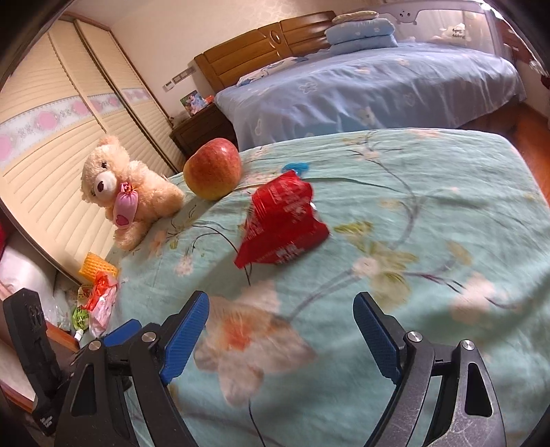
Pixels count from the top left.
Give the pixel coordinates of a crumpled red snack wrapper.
(280, 224)
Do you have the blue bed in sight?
yes
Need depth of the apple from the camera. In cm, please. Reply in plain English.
About 24.6 centimetres.
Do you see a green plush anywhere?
no
